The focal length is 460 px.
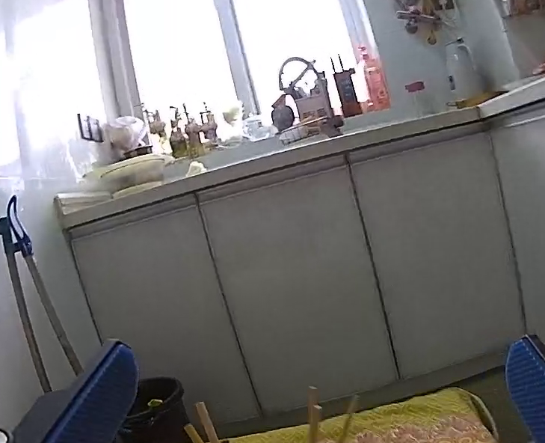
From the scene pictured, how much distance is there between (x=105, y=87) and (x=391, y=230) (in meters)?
1.325

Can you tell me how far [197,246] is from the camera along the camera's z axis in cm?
120.3

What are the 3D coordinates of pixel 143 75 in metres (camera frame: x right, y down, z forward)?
(-0.572, -0.630, 1.894)

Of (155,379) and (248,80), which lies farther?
(248,80)

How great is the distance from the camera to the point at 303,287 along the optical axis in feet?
3.930

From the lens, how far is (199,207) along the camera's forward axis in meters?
1.196

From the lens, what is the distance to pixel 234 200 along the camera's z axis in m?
1.190

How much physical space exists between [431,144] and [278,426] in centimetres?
89.3

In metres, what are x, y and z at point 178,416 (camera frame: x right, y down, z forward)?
(-0.232, 0.460, 1.015)

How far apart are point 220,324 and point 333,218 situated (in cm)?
41.2

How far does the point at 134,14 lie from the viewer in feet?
6.195

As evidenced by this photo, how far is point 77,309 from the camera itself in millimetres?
1173

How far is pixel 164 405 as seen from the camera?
971mm

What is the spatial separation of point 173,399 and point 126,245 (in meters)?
0.437

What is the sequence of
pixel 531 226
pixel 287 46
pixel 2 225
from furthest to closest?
pixel 287 46
pixel 531 226
pixel 2 225

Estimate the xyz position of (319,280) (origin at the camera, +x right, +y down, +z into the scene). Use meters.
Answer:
(0.122, 0.155, 1.195)

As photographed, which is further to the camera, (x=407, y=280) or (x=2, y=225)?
(x=407, y=280)

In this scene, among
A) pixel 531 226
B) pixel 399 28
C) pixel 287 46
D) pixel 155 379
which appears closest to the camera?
pixel 531 226

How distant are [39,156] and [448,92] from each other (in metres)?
1.413

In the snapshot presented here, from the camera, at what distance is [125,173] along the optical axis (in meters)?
1.413

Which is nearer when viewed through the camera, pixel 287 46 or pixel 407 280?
pixel 407 280

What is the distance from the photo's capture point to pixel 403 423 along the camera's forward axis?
1.981 ft

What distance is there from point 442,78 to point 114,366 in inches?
69.25
